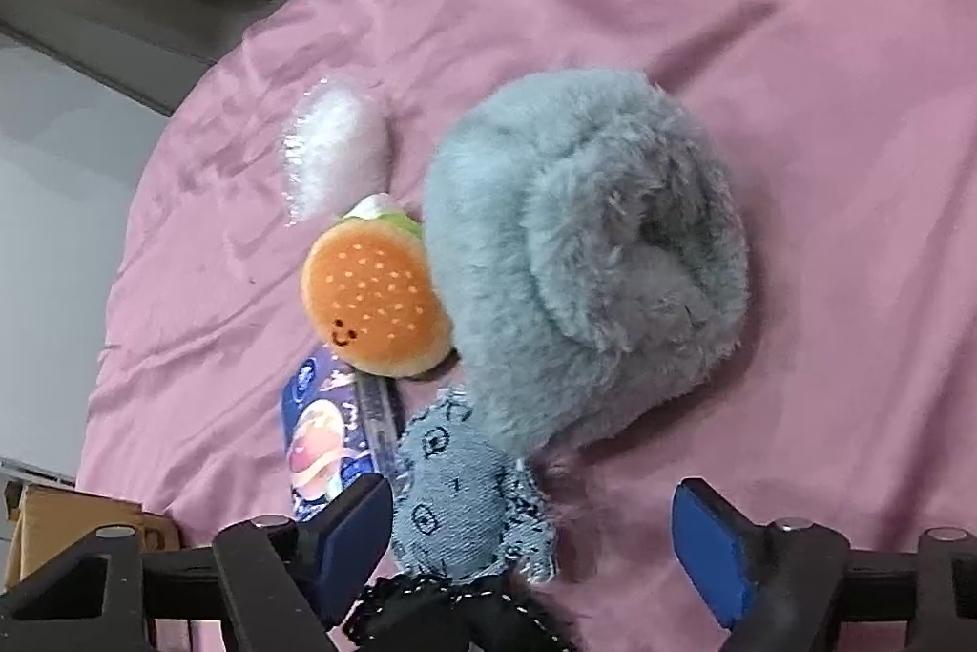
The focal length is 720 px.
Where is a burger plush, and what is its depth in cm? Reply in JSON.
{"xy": [367, 293], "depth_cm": 23.3}
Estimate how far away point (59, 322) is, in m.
1.348
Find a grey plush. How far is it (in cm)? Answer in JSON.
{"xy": [585, 241], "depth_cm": 14.7}
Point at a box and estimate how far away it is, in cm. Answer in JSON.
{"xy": [342, 418], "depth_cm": 24.3}
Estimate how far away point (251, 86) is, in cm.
51.2
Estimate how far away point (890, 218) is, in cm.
16.5
